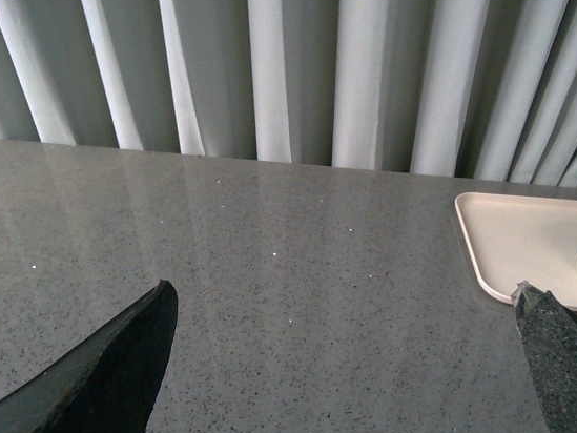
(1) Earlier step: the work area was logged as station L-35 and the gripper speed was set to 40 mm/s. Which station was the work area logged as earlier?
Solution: The work area was logged as station L-35.
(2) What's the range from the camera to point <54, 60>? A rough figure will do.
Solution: about 69 centimeters
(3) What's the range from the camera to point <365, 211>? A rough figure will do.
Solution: about 58 centimeters
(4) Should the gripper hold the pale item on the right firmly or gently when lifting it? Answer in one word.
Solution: Gently
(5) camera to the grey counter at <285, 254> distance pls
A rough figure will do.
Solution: about 50 centimeters
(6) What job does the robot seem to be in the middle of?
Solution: The photo doesn't make the task clear, as the open gripper isn't holding anything.
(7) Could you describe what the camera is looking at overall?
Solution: The view shows a speckled grey surface with pale, vertical folds like a curtain along the back. A shallow, light pinkish-beige tray with rounded corners is partly visible at the right. Two dark gripper fingers reach in from the lower left and right edges.
